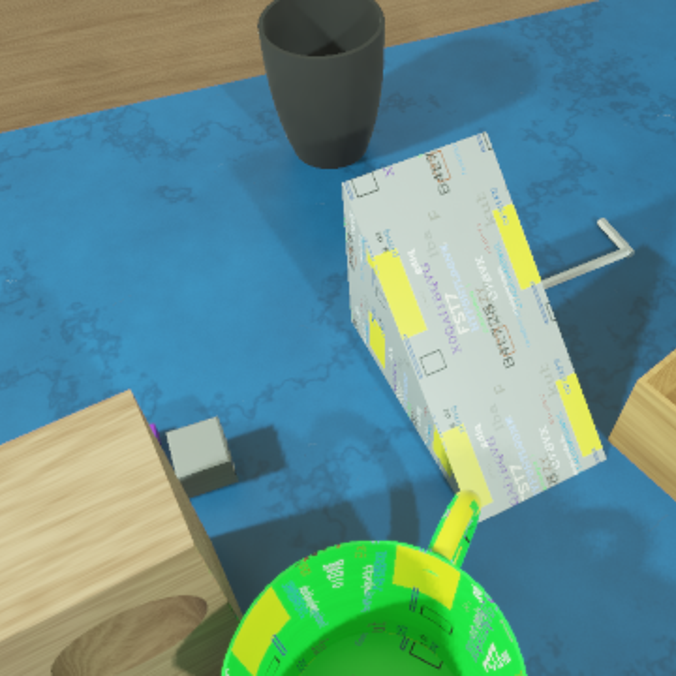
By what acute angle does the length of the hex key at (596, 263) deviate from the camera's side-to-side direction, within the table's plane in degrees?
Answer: 24
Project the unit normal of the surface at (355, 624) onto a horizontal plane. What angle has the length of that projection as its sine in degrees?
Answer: 83
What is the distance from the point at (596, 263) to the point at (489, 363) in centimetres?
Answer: 11.6
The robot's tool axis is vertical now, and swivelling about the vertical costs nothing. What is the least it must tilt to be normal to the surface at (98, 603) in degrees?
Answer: 89
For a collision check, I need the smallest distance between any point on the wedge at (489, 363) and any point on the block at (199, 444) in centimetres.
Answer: 8.3
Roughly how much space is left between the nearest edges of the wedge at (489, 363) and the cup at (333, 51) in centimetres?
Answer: 9.8
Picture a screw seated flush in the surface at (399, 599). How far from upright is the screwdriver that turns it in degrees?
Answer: 83
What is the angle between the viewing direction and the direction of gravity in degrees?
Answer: 36
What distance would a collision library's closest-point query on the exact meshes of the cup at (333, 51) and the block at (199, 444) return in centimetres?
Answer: 18.3
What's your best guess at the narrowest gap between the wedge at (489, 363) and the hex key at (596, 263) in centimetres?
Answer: 1.3
